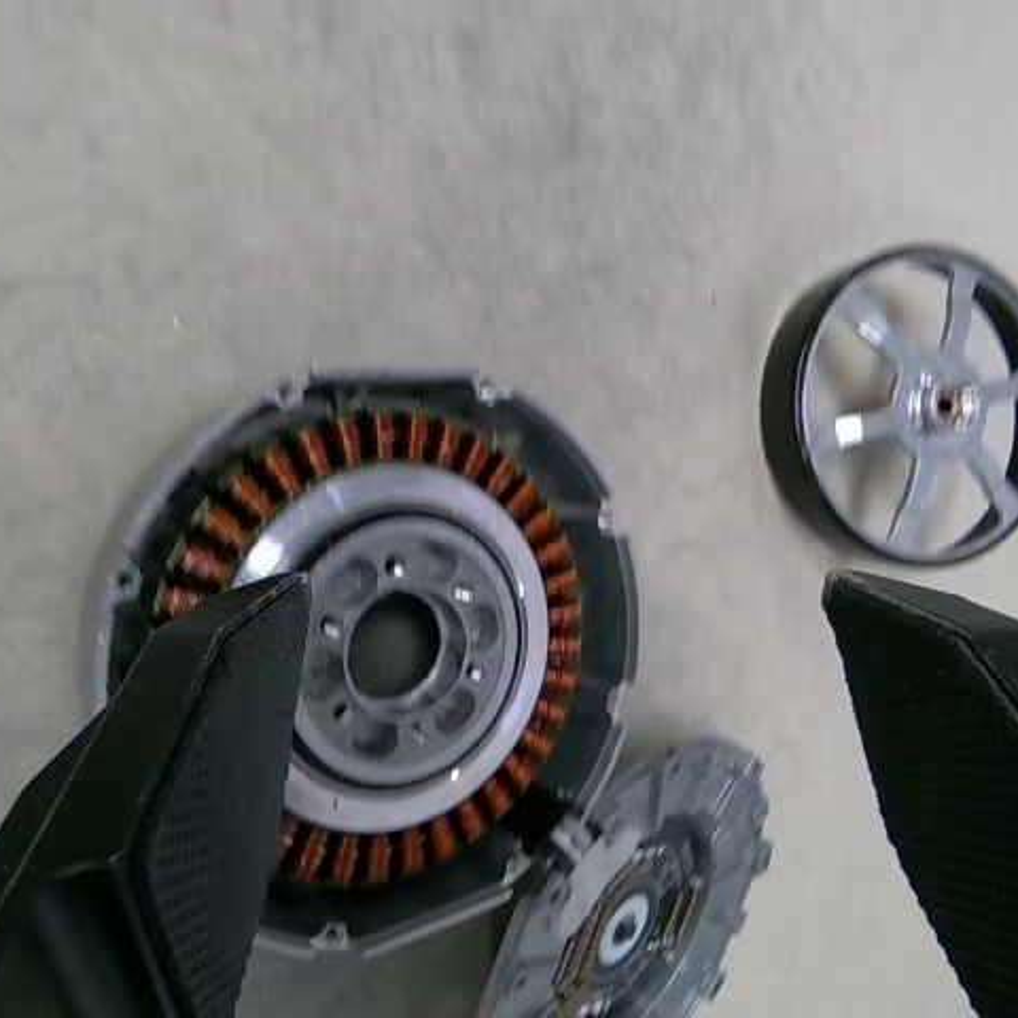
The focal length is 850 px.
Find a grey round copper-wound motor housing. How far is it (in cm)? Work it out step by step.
Position in the image: (370, 660)
Endpoints: (221, 418), (534, 851)
Apparent size = sqrt((534 - 221)**2 + (851 - 418)**2) = 534 px
True size ~ 8.9 cm
Distance = focal length * true size / apparent size = 850 * 8.9 / 534 = 14.2 cm
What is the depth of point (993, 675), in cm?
7.1
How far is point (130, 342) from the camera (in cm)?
12.9
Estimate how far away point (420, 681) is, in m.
0.140
